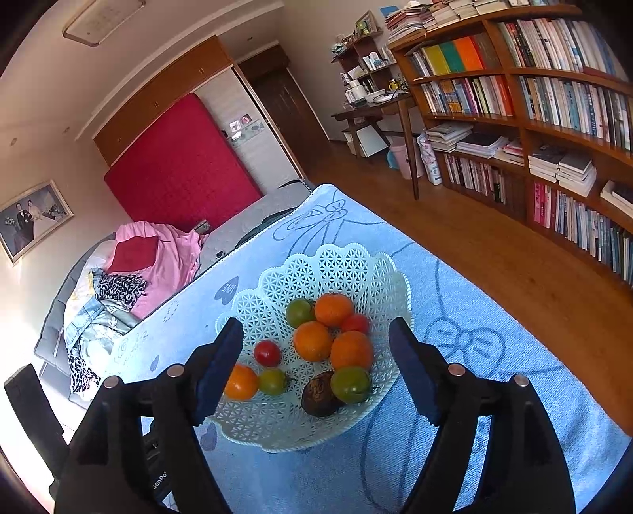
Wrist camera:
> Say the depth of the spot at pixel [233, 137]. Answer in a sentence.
It's about 2.89 metres away.
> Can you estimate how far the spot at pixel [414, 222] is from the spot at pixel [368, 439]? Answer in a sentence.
That's roughly 1.52 metres.
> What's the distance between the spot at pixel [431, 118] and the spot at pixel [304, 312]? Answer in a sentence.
It's about 1.63 metres.
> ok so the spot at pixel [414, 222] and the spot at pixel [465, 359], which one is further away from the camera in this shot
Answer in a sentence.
The spot at pixel [414, 222] is farther.
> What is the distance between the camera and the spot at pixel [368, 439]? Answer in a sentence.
It's roughly 0.14 metres from the lens.
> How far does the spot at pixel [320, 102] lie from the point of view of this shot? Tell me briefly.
Depth: 3.86 metres.
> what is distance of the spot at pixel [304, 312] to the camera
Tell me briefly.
Depth: 0.25 metres.
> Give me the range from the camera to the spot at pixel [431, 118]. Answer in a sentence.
That's 1.28 metres.
